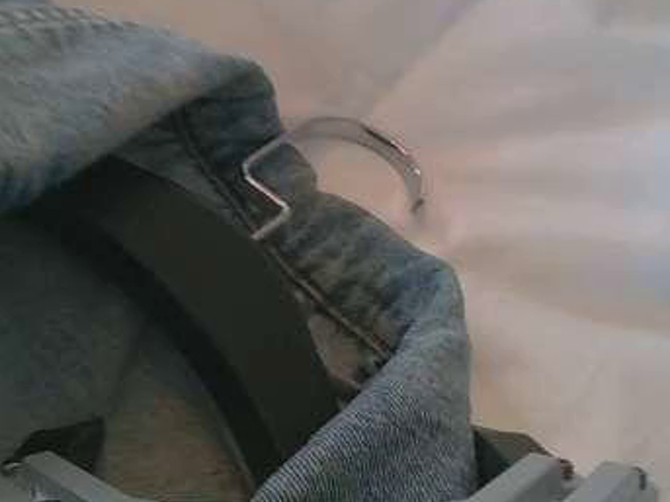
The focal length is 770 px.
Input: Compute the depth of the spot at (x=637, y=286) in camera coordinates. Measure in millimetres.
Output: 296
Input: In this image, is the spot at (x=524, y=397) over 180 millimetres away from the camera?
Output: yes
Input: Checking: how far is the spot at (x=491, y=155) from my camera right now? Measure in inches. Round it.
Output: 12
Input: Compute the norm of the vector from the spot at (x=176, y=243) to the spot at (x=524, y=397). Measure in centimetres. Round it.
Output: 13
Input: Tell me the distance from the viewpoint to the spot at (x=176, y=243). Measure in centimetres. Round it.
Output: 22
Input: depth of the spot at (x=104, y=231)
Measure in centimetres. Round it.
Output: 21
